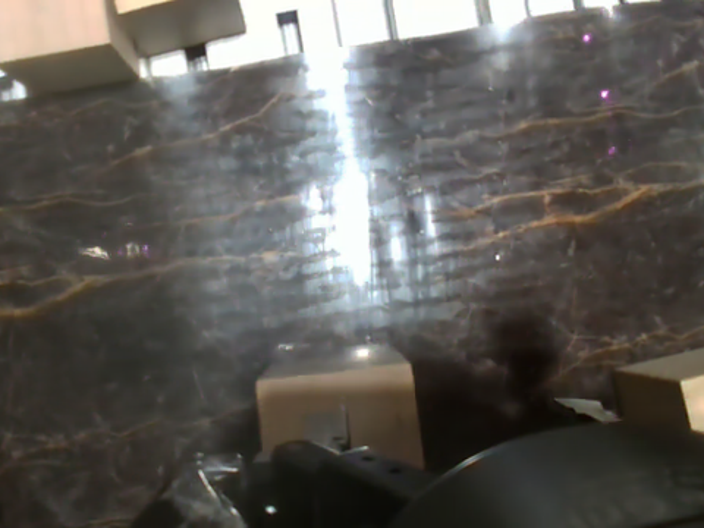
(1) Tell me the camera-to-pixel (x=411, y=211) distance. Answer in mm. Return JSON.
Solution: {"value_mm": 307}
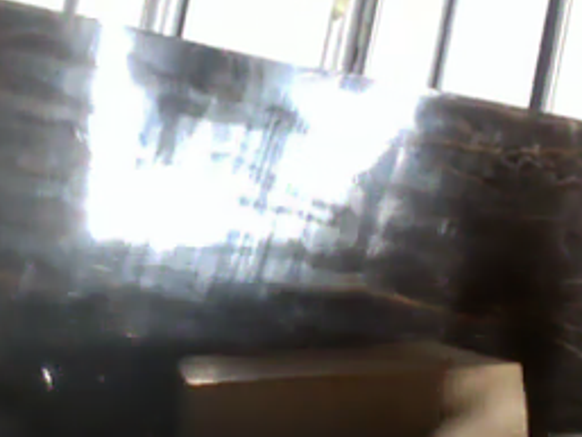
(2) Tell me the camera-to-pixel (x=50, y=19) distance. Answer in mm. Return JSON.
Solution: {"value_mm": 246}
